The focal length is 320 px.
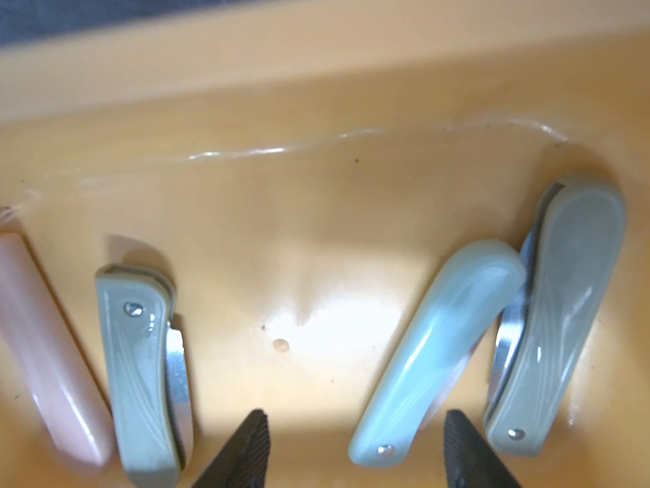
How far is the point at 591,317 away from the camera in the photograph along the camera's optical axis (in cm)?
9.6

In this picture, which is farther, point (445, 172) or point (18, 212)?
point (18, 212)

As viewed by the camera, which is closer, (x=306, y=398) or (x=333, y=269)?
(x=333, y=269)

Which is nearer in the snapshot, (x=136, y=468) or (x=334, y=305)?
(x=334, y=305)

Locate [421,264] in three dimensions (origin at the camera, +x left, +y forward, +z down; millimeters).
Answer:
(-32, 104, 6)

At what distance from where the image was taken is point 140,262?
116mm

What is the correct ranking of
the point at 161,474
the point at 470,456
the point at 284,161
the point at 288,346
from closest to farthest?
the point at 470,456, the point at 284,161, the point at 288,346, the point at 161,474

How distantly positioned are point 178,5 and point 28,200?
0.246ft

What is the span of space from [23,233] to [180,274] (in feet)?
0.172

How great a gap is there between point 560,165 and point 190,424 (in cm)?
15.7

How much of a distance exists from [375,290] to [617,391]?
0.279 ft

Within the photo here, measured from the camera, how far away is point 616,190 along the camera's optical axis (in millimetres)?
84

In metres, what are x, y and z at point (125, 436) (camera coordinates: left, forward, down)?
(0.078, 0.135, 0.070)

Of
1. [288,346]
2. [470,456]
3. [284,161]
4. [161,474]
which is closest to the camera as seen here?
[470,456]

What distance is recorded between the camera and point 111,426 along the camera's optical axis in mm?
144

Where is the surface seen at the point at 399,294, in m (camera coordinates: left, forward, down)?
(-0.026, 0.109, 0.016)

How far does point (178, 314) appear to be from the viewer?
0.399 ft

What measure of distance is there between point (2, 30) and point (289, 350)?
0.121m

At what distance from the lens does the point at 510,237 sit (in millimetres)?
97

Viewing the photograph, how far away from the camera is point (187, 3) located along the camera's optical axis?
0.088 meters

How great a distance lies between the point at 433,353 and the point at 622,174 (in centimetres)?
7.4

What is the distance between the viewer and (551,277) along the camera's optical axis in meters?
0.093

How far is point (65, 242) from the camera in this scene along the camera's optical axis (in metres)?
0.116
